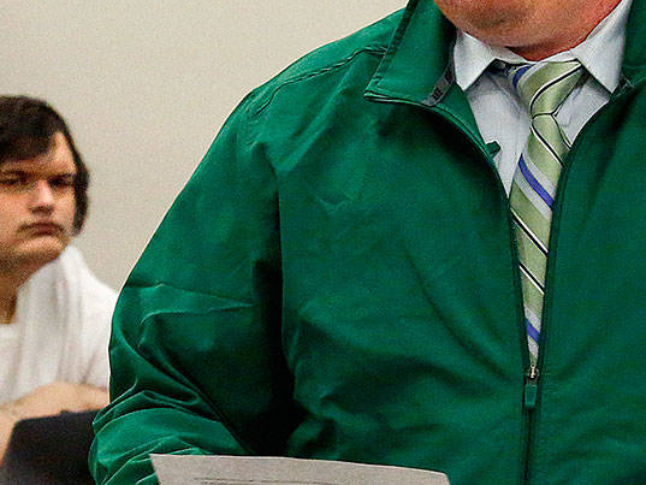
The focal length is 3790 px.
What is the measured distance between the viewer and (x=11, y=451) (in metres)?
5.29

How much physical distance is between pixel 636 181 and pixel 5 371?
4947mm

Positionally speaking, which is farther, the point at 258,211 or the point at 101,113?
the point at 101,113

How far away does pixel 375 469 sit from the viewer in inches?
97.7

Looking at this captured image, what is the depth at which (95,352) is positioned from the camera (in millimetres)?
8005

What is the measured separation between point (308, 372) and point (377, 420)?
0.30 feet

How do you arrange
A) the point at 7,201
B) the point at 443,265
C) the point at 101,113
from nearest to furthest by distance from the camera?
the point at 443,265 < the point at 7,201 < the point at 101,113

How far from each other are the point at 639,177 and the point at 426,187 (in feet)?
0.57

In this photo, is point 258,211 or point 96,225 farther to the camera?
point 96,225

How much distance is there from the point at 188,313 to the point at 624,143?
39cm

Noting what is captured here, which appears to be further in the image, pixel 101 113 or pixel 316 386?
pixel 101 113

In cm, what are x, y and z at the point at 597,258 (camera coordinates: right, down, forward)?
(21, 1, 293)

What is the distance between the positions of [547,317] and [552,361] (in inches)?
1.6

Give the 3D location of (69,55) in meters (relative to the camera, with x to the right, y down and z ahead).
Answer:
(-0.74, -0.54, 11.02)

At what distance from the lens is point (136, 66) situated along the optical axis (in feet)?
35.2

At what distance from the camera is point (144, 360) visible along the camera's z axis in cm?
311

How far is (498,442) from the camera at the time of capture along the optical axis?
2.87 meters

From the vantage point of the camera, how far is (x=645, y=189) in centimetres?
295

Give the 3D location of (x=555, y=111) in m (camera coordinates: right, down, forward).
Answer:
(0.19, -0.11, 3.09)

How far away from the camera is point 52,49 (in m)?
11.1

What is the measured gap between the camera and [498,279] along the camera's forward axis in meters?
2.94

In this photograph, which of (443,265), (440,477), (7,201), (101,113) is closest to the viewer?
(440,477)

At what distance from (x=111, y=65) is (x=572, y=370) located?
8.02 metres
